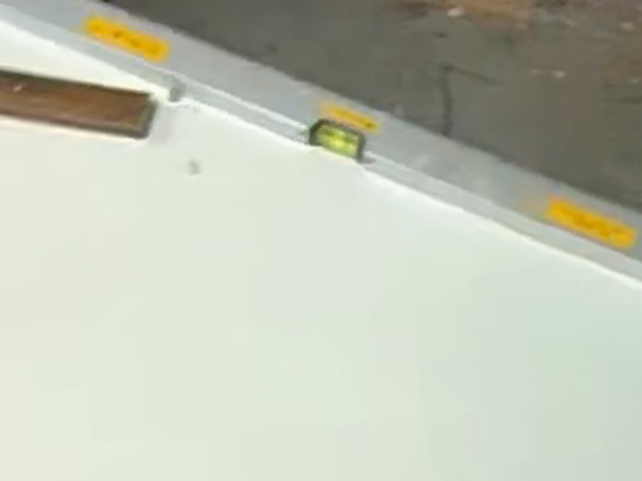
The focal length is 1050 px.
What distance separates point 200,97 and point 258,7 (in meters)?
1.319

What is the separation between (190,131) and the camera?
3.016 ft

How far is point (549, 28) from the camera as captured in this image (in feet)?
6.881

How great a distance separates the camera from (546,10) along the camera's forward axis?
210.7cm

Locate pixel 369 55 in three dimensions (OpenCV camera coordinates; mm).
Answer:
(99, -382, 2172)

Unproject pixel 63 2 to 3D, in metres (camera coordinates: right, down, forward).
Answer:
(-0.237, -0.219, 0.966)

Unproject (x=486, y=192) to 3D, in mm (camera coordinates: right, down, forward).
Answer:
(139, -40, 882)

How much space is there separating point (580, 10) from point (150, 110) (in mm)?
1381

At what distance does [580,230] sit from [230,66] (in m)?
0.336

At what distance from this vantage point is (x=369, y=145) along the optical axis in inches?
35.62

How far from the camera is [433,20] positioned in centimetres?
213.7

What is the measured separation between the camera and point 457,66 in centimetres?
213.3

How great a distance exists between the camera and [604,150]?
2.039 m

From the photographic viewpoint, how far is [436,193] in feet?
2.919

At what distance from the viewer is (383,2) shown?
7.130 feet
